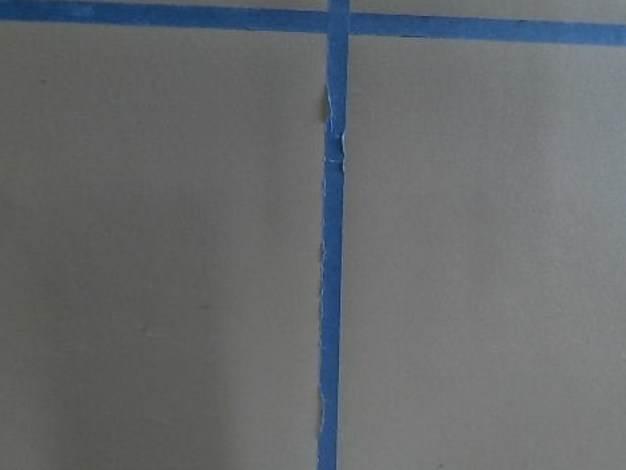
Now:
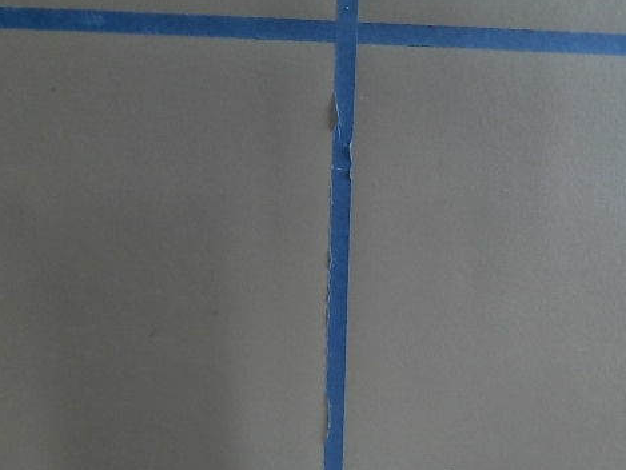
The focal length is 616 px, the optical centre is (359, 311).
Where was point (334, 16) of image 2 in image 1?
[326, 6]
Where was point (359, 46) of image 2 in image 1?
[351, 36]
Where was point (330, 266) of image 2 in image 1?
[323, 259]
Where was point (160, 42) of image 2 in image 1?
[151, 33]
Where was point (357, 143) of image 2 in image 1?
[349, 135]
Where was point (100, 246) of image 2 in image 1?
[91, 239]
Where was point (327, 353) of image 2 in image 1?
[321, 346]
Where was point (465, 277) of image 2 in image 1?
[459, 269]
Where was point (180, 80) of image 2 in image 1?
[171, 72]
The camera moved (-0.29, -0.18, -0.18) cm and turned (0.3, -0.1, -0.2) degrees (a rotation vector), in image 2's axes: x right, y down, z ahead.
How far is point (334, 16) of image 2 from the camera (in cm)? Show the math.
Match in image 1: (326, 6)
Lens distortion: small
Without the rotation = (326, 6) rotated by (-0.3, 0.1, 0.2) degrees = (328, 10)
Shift in x = 328 − 334 = -6 px, too small to triangulate
Estimated depth ≈ 30.9 cm
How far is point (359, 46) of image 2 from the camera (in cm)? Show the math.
Match in image 1: (351, 36)
Lens distortion: small
Without the rotation = (351, 36) rotated by (-0.3, 0.1, 0.2) degrees = (353, 40)
Shift in x = 353 − 359 = -6 px, too small to triangulate
Estimated depth ≈ 31.1 cm
